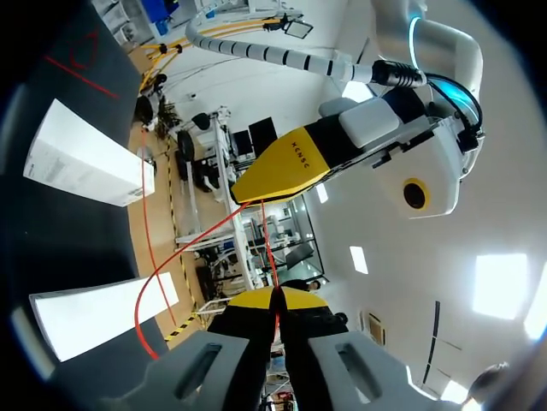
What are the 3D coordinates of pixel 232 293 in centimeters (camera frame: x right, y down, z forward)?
(-84.1, 155.3, 302.7)

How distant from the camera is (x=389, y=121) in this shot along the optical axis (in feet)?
0.232

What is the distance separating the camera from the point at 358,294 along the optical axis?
359.2 centimetres

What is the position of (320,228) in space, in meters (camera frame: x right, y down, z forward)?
(1.343, 0.597, 5.659)

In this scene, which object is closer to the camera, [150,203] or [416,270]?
[150,203]

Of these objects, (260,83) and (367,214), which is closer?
(260,83)

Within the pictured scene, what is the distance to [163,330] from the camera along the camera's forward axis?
3.234 feet

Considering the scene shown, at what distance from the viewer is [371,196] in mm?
2561

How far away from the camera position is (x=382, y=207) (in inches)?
91.24

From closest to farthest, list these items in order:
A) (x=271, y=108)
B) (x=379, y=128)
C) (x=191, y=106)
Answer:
1. (x=379, y=128)
2. (x=191, y=106)
3. (x=271, y=108)

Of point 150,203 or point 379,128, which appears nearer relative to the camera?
point 379,128

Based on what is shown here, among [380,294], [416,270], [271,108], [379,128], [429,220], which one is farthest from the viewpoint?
[271,108]

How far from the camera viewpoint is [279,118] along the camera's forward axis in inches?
138.56

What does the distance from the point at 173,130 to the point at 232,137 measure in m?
0.877

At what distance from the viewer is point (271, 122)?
7.486 ft

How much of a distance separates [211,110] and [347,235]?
3.731 meters

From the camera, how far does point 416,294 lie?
1.657m

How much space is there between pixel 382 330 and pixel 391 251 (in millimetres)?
1842

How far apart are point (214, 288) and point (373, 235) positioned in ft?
8.592

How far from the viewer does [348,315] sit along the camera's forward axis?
13.147 ft

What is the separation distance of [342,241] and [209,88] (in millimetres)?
4157

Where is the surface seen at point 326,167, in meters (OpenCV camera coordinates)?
(0.022, -0.020, 0.081)

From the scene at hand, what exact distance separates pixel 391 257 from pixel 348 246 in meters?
1.609
